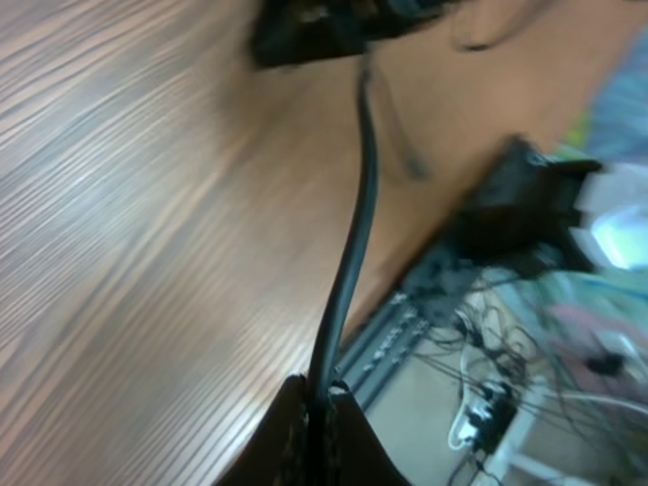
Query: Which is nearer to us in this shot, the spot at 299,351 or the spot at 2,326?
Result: spot at 2,326
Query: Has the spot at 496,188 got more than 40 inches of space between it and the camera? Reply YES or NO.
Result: NO
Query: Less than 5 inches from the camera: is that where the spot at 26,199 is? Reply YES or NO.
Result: NO
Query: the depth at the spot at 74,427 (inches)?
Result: 12.9
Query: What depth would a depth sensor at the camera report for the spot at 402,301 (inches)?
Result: 17.0
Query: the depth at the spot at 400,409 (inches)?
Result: 56.2
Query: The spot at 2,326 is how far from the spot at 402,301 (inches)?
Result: 13.1
